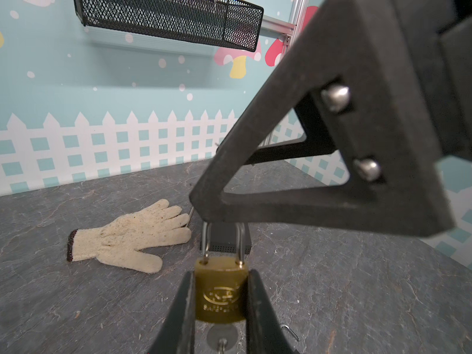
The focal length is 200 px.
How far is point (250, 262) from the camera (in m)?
0.379
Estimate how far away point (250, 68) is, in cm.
72.4
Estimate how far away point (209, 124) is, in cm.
72.3
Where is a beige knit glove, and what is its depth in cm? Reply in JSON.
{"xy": [151, 227], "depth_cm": 40.8}
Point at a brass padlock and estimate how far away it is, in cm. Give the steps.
Position in the image: (221, 273)
Edge pixels: (194, 272), (248, 273)
Size in pixels = √((248 − 194)² + (273 − 272)²) = 54 px
Actual size ≈ 2.4 cm
Depth = focal length × actual size ÷ size in pixels = 200 × 2.4 ÷ 54 = 8.9 cm
